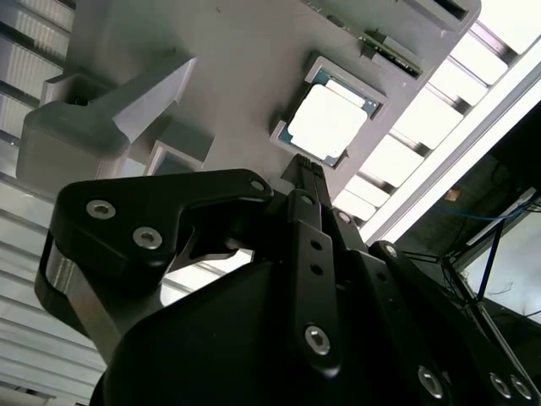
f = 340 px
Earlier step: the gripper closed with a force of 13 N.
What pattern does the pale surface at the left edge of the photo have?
It has a pattern of parallel ridges or stripes.
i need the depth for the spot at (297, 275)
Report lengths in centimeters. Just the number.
8.0
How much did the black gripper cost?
Can't tell from the photo.
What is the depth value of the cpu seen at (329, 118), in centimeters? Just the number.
22.2
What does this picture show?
A black robotic gripper with silver screws is in front of a grey fixture that holds a bright square part, with a ridged pale surface around it.
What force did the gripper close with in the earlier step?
13 N
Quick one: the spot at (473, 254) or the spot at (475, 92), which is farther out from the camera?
spot at (473, 254)
